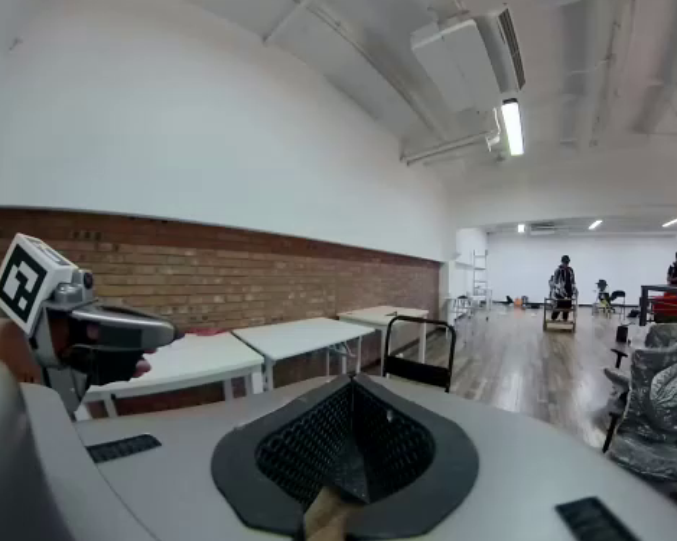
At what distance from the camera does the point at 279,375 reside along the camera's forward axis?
1.623 m

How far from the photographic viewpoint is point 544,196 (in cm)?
267.8

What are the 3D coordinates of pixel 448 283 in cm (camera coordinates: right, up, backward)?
(213.9, -25.5, -394.7)

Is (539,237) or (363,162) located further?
(539,237)

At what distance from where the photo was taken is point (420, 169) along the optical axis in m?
3.216

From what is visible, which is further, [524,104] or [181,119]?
[524,104]

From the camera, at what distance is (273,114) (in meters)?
1.436

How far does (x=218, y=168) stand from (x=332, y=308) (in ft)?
4.852

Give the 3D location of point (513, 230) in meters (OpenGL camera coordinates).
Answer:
(5.247, 1.235, -5.387)

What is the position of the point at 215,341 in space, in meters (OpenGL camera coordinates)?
(-0.687, -0.392, -1.101)

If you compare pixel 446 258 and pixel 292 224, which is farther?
pixel 446 258

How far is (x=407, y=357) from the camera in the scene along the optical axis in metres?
2.781

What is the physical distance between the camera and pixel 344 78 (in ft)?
5.908

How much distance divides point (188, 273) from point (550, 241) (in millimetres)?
7705

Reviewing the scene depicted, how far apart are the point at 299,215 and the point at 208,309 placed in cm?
92.8

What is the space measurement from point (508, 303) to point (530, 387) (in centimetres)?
495.7

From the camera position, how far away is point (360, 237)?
6.980ft

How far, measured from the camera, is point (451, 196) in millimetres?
3980

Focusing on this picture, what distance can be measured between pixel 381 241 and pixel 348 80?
1784 millimetres

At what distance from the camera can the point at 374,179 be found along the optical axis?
2315 millimetres

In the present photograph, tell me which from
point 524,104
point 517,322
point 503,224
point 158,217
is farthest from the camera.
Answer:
point 517,322

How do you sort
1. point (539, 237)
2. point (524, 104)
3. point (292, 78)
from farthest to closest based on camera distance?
point (539, 237), point (524, 104), point (292, 78)

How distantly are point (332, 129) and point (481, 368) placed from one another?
3148mm
